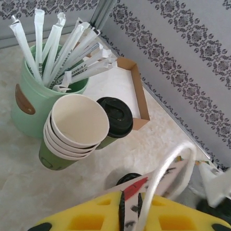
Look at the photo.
how much do we shift the wrist sideways to center the fingers on the stacked cups at (71, 133)
A. right by 10.0cm
B. left by 10.0cm
B.
Forward gap along the gripper's axis between gripper tips and the stacked cups at (71, 133)?
A. 23.0cm
B. 37.5cm
C. 14.1cm
A.
